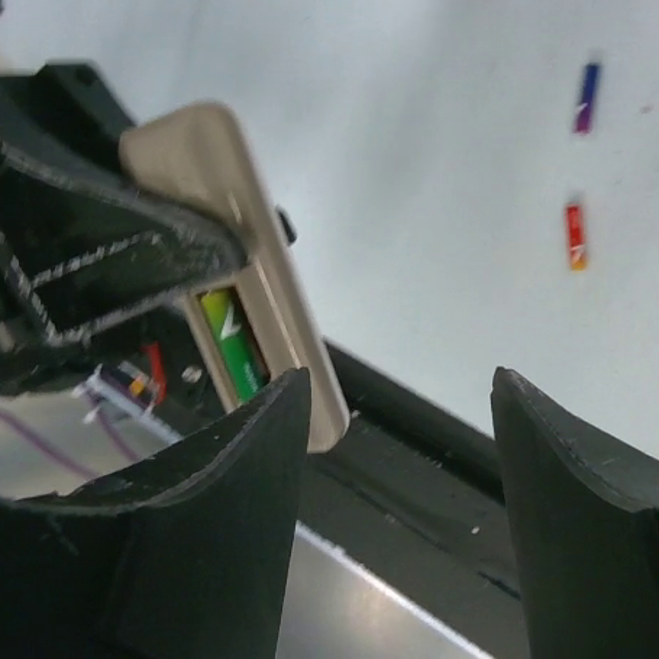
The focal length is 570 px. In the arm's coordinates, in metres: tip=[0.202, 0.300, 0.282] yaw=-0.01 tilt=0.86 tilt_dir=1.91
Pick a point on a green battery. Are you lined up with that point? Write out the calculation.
Green battery: pixel (232, 333)
Spot straight below the gripper: (545, 303)
Gap right in the picture ≈ -0.076 m
Gap up in the picture ≈ 0.005 m, ignoring height (the point only appears below the landing spot because of the viewpoint)
Picture right, in the arm's axes = (cos(yaw), sin(yaw)) = (cos(-0.01), sin(-0.01)) = (1.000, -0.010)
Picture up, in the arm's axes = (-sin(yaw), cos(yaw)) = (0.010, 1.000)
Move = gap right × picture right + gap up × picture up = -0.076 × (1.000, -0.010) + 0.005 × (0.010, 1.000) = (-0.076, 0.006) m
New position = tip + move = (0.202, 0.300) + (-0.076, 0.006) = (0.126, 0.306) m
Length of the move = √((-0.076)² + 0.006²) = 0.076 m
Lined up (within 0.02 m)? 0.076 ≥ 0.02, so no
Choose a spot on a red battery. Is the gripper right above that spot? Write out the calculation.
Red battery: pixel (574, 210)
Spot straight below the gripper: (545, 303)
Gap right in the picture ≈ 0.018 m
Gap up in the picture ≈ 0.063 m
Picture right, in the arm's axes = (cos(yaw), sin(yaw)) = (cos(-0.01), sin(-0.01)) = (1.000, -0.010)
Picture up, in the arm's axes = (-sin(yaw), cos(yaw)) = (0.010, 1.000)
Move = gap right × picture right + gap up × picture up = 0.018 × (1.000, -0.010) + 0.063 × (0.010, 1.000) = (0.019, 0.063) m
New position = tip + move = (0.202, 0.300) + (0.019, 0.063) = (0.221, 0.363) m
Length of the move = √(0.019² + 0.063²) = 0.066 m
Lined up (within 0.02 m)? 0.066 ≥ 0.02, so no
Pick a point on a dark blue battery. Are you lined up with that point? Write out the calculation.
Dark blue battery: pixel (593, 71)
Spot straight below the gripper: (545, 303)
Gap right in the picture ≈ 0.028 m
Gap up in the picture ≈ 0.150 m
Picture right, in the arm's axes = (cos(yaw), sin(yaw)) = (cos(-0.01), sin(-0.01)) = (1.000, -0.010)
Picture up, in the arm's axes = (-sin(yaw), cos(yaw)) = (0.010, 1.000)
Move = gap right × picture right + gap up × picture up = 0.028 × (1.000, -0.010) + 0.150 × (0.010, 1.000) = (0.030, 0.150) m
New position = tip + move = (0.202, 0.300) + (0.030, 0.150) = (0.232, 0.450) m
Length of the move = √(0.030² + 0.150²) = 0.153 m
Lined up (within 0.02 m)? 0.153 ≥ 0.02, so no
